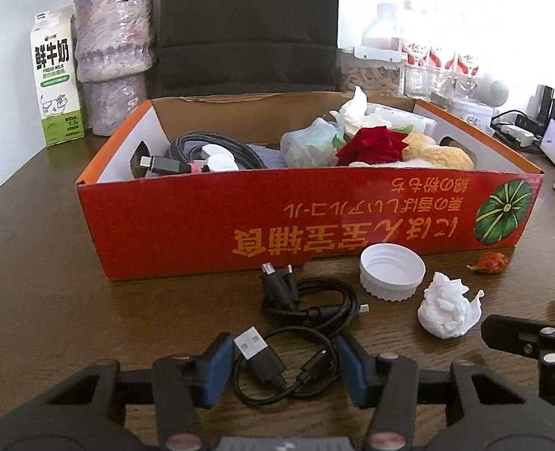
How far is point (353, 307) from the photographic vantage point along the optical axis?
6.84 inches

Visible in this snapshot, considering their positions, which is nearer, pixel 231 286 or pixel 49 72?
pixel 231 286

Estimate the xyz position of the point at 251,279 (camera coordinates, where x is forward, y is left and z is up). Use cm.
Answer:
(21.5, 1.6, -3.3)

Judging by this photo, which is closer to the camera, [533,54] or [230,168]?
[230,168]

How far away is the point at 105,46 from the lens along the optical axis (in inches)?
15.89

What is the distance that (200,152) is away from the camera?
282 millimetres

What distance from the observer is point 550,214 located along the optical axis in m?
0.31

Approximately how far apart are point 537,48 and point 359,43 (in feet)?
1.48

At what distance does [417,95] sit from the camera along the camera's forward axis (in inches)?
20.33

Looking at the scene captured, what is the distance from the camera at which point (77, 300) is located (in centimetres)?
19.6

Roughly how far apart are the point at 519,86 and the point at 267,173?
2.513 feet

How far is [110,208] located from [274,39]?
38.3cm

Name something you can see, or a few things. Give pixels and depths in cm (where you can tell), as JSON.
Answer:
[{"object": "black cable", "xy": [290, 340]}, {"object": "red box", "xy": [313, 219], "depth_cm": 20.3}, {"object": "table", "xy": [34, 316], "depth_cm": 18.0}, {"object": "white cap", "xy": [391, 272], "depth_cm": 20.4}]

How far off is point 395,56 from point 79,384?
0.54 m

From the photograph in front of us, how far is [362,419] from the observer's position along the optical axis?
13.5cm

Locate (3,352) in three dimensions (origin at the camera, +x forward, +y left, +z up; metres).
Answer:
(0.153, 0.169, -0.073)

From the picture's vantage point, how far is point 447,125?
341 mm

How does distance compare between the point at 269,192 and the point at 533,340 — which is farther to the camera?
the point at 269,192
